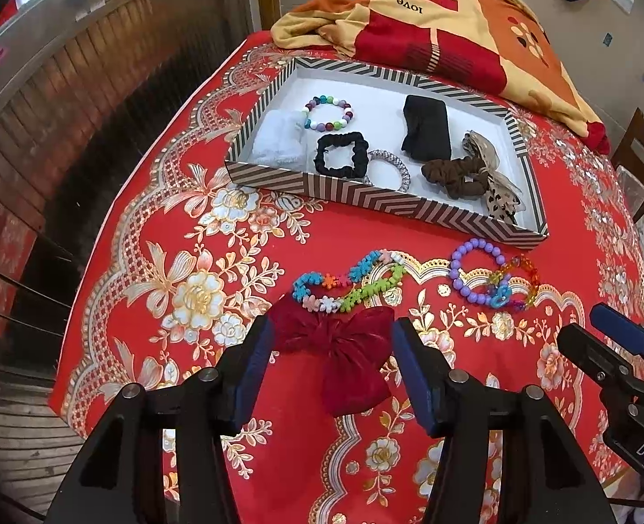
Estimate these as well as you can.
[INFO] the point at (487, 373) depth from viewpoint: 19.4 centimeters
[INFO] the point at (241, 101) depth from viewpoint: 32.6 centimeters
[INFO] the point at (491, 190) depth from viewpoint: 23.3 centimeters
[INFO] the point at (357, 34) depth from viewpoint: 34.4 centimeters
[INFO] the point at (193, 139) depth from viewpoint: 29.7 centimeters
